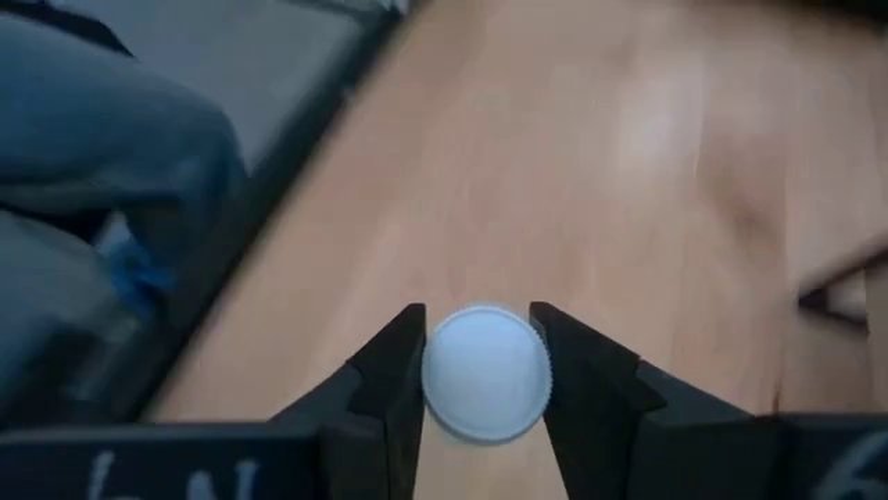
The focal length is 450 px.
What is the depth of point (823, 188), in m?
0.232
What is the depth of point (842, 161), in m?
0.241
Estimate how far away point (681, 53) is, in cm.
27.8
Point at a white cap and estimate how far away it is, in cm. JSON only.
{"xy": [486, 356], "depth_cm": 8.9}
